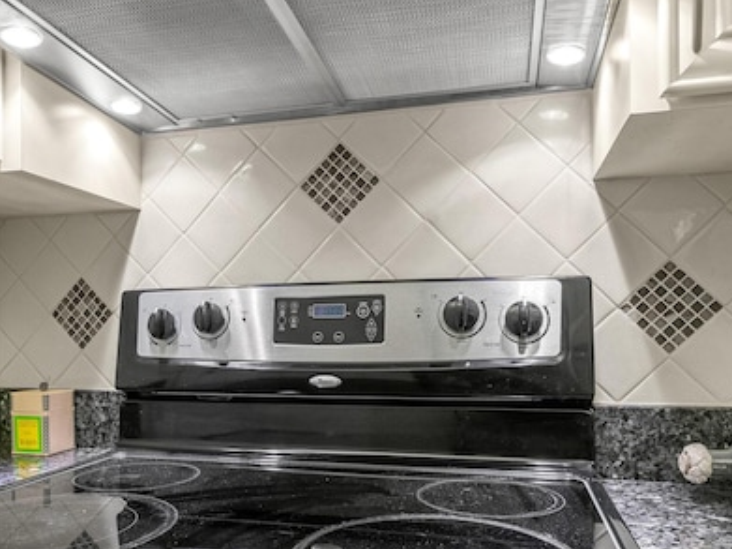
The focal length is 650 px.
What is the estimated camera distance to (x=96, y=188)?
3.94ft

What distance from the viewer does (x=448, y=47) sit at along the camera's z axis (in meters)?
1.02

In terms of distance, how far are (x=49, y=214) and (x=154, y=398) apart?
0.48 metres

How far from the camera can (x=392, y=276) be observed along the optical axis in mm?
1214

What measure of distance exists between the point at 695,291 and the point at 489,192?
373 millimetres

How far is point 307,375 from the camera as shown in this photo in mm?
1121

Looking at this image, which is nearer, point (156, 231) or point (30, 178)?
point (30, 178)

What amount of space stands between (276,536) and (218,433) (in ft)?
1.57

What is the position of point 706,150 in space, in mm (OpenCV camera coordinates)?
(477, -172, 970)

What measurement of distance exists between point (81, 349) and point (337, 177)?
65 centimetres

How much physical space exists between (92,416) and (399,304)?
2.29 ft

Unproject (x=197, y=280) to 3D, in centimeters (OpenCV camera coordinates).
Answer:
(-34, 1, 130)

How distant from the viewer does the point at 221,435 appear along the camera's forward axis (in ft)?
3.80

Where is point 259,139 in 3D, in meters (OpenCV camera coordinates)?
(-0.21, -0.26, 1.30)

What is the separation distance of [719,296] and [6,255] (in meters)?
1.40

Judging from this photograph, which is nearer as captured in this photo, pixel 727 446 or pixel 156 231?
pixel 727 446

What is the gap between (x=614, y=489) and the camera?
3.30 feet

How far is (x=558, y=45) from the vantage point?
3.37ft

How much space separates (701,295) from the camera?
1108mm

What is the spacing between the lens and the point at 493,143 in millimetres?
1199
